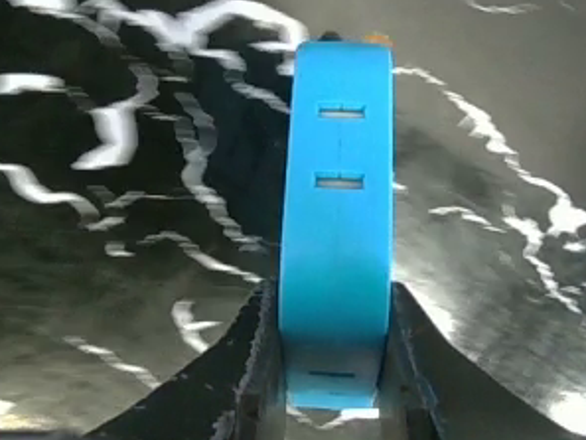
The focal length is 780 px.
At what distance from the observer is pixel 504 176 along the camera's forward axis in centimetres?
19.6

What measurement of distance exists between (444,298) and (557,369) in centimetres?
4.3

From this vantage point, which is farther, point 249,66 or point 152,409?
point 249,66

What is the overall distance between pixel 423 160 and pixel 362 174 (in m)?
0.07

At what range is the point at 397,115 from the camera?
18.5 cm

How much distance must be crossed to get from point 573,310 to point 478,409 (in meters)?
0.14

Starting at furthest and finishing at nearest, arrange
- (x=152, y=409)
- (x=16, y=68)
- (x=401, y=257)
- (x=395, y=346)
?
(x=401, y=257) → (x=16, y=68) → (x=395, y=346) → (x=152, y=409)

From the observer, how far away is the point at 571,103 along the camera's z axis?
0.20 meters

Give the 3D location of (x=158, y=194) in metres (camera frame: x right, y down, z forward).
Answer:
(-0.030, -0.006, 0.177)

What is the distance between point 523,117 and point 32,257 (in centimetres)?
12.2

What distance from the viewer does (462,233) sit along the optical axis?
0.20 m

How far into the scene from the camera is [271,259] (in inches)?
7.34

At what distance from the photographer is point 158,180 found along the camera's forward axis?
0.18 metres

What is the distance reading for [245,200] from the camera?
18.2 centimetres

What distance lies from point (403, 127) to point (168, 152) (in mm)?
56

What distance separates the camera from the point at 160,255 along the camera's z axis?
0.18 metres

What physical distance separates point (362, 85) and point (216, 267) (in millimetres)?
70

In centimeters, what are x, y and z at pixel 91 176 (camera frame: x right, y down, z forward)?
(-4.4, -1.0, 17.3)

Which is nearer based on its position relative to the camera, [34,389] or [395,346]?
[395,346]

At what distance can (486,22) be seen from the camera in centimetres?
18.4

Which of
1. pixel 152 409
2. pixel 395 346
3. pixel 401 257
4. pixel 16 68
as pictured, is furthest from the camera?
pixel 401 257

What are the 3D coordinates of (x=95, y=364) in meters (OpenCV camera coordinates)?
(-0.046, 0.033, 0.183)
